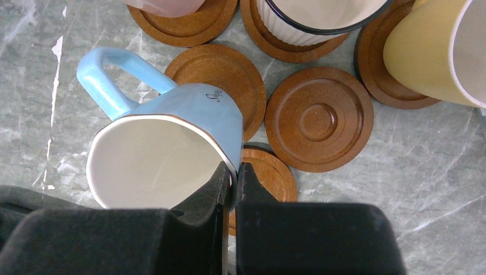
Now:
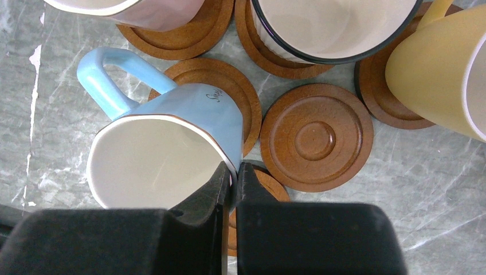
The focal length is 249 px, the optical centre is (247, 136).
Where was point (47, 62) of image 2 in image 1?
[68, 51]
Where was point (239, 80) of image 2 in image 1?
[245, 64]
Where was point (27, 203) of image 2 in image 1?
[47, 187]
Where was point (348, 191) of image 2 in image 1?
[350, 172]
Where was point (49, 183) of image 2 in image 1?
[67, 166]
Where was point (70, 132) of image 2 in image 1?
[87, 117]
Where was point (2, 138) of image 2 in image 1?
[25, 124]
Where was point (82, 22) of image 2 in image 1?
[100, 14]
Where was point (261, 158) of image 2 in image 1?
[266, 140]
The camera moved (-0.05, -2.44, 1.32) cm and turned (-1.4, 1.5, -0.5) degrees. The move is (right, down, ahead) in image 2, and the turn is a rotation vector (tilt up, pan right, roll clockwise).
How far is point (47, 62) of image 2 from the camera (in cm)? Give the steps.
In image 1: (68, 51)
Lens distortion: small
Corrected for the turn = (68, 51) rotated by (1.4, -1.5, 0.5) degrees = (57, 41)
Disparity in y = 41 − 62 = -21 px
Pixels from centre = 41 − 136 = -95 px
Depth = (focal length × move down − pixels from centre × move ahead) ÷ disparity = (249 × (-2.44) − (-95) × 1.32) ÷ (-21) = (-607.56 − (-125.4)) ÷ (-21) = -482.16 ÷ (-21) = 23.0 cm
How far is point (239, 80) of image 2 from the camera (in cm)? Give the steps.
In image 1: (245, 64)
Lens distortion: small
Corrected for the turn = (245, 64) rotated by (1.4, -1.5, 0.5) degrees = (239, 57)
Disparity in y = 57 − 80 = -23 px
Pixels from centre = 57 − 136 = -79 px
Depth = (focal length × move down − pixels from centre × move ahead) ÷ disparity = (249 × (-2.44) − (-79) × 1.32) ÷ (-23) = (-607.56 − (-104.28)) ÷ (-23) = -503.28 ÷ (-23) = 21.9 cm
